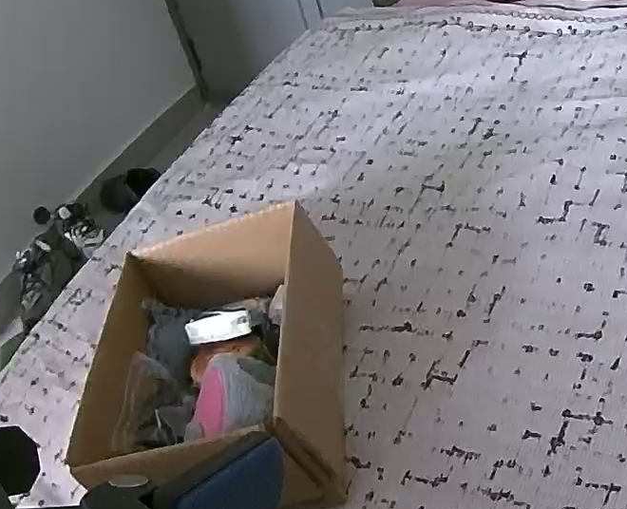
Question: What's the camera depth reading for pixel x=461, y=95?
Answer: Approx. 73.3 centimeters.

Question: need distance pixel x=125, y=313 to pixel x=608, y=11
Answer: Approx. 63.5 centimeters.

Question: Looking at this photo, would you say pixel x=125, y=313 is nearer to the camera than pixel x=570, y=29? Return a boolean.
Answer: True

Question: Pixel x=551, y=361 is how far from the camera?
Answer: Approx. 43.0 centimeters.

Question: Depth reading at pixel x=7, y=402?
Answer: Approx. 60.7 centimeters.

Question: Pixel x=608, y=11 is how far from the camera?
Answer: Approx. 76.0 centimeters.

